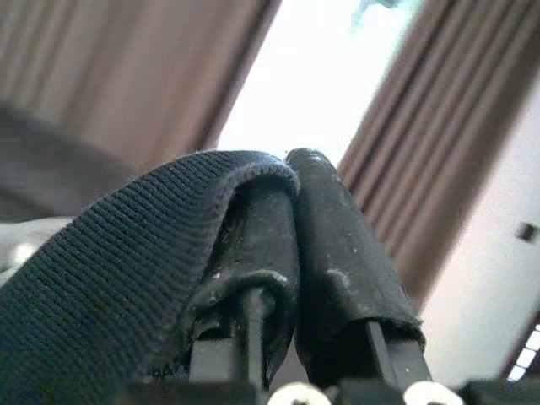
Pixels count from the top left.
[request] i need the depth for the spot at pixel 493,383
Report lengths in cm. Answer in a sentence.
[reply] The camera is separated from the spot at pixel 493,383 by 6.2 cm.
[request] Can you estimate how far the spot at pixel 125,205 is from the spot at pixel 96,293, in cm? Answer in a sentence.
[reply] Measured in 3D, the distance from the spot at pixel 96,293 to the spot at pixel 125,205 is 1.7 cm.
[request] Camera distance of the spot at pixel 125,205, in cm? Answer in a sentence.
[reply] In camera coordinates, the spot at pixel 125,205 has a depth of 6.9 cm.
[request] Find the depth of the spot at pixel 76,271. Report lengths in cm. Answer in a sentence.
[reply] The spot at pixel 76,271 appears at a camera distance of 6.6 cm.
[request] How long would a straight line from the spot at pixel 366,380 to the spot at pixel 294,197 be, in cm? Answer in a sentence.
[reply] Going straight from the spot at pixel 366,380 to the spot at pixel 294,197 covers 3.7 cm.
